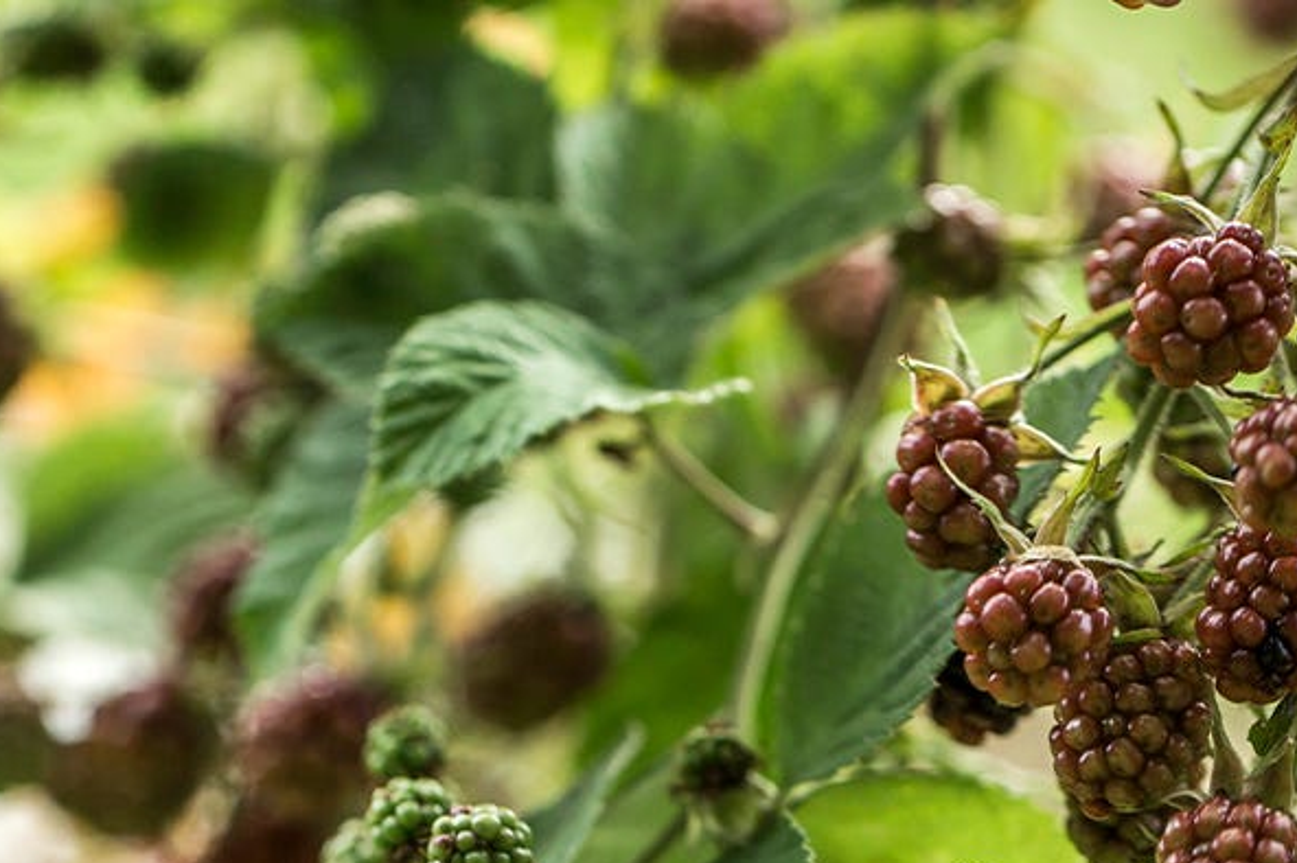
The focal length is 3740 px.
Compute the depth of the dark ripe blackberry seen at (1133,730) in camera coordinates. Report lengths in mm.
It's roughly 404 mm from the lens.
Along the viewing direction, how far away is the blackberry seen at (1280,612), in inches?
The camera is 15.4 in from the blackberry seen at (1280,612).
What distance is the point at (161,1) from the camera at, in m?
Estimated at 0.634 m.
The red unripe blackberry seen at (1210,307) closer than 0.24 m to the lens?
No
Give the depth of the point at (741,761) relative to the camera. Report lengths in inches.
Somewhere near 18.8 in.
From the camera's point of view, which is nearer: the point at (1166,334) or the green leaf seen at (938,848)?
The point at (1166,334) is nearer.
